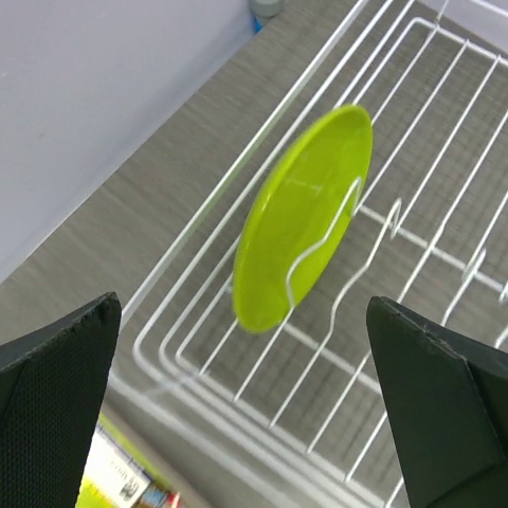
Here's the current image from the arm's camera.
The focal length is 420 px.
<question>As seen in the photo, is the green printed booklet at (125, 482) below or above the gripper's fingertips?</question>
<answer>Below.</answer>
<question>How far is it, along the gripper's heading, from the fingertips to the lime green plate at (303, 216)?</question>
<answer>Around 10.1 centimeters.</answer>
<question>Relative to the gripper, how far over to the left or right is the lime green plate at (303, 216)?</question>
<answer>Right: 3.2 centimeters.</answer>
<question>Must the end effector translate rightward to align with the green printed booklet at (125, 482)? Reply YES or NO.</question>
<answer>NO.</answer>
